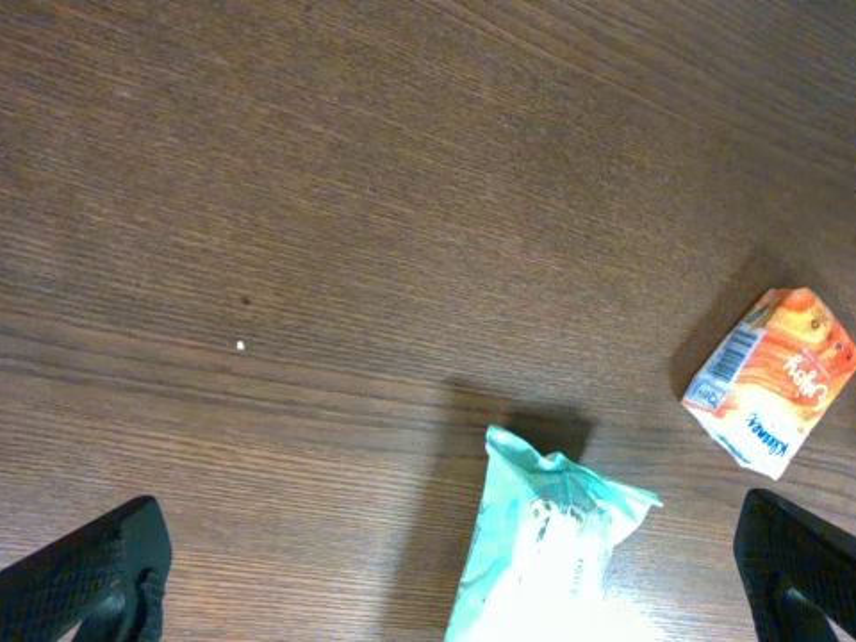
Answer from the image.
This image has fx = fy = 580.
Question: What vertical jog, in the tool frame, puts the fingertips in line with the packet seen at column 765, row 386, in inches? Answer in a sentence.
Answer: The TCP, moving up or down in the gripper's frame to center on the packet seen at column 765, row 386, needs to go 2.6 inches down.

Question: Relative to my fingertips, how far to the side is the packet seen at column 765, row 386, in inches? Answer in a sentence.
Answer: For the fingers to line up with the packet seen at column 765, row 386, the hand should shift 5.5 inches to the right.

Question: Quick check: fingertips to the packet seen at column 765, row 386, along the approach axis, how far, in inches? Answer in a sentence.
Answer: The forward distance from the fingertips along the gripper's axis to the packet seen at column 765, row 386 is 5.8 inches.

